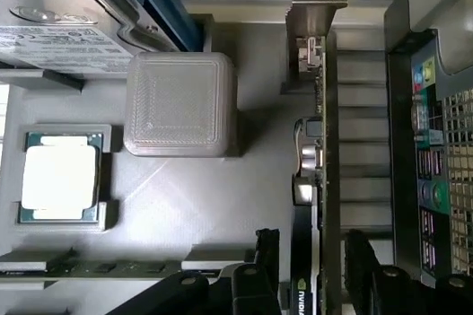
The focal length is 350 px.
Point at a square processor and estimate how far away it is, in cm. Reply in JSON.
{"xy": [60, 177], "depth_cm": 21.1}
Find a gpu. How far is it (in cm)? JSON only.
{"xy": [323, 148], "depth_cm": 15.3}
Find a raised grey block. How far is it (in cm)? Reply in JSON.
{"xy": [179, 105], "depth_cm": 9.3}
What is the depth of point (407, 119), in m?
0.22
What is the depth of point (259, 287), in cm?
8.7
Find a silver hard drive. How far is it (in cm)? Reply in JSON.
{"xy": [51, 23], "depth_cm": 13.6}
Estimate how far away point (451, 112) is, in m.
0.18
